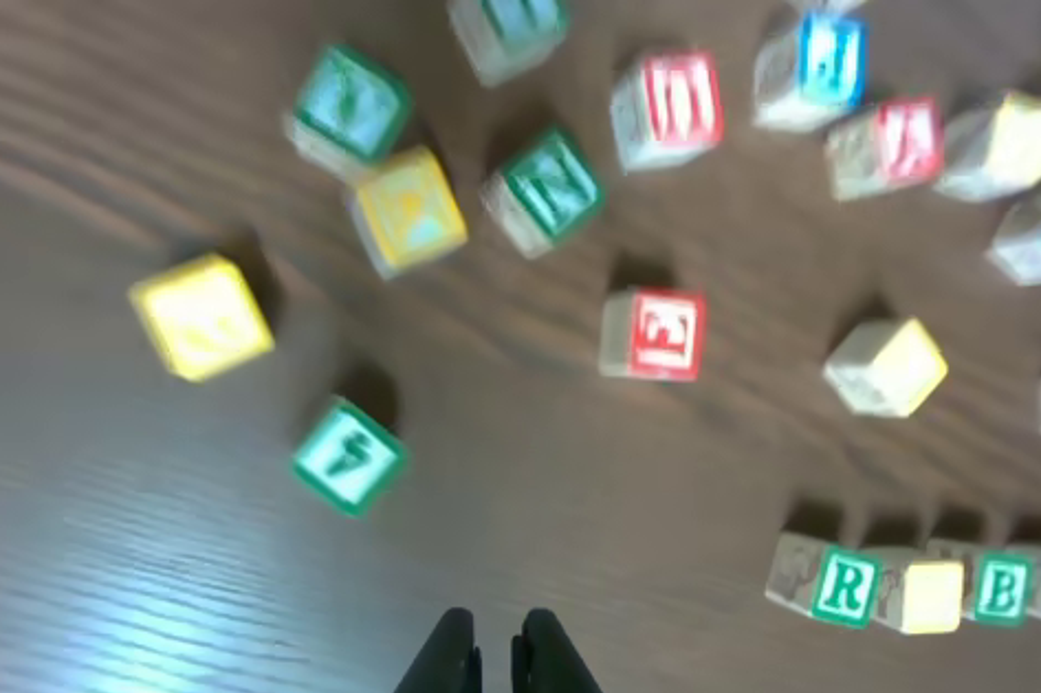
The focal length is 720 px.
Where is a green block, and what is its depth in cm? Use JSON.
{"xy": [351, 458], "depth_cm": 24.0}
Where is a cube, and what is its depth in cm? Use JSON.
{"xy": [194, 304], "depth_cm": 22.5}
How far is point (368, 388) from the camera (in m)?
0.270
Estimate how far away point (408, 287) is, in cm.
27.2
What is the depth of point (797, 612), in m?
0.324
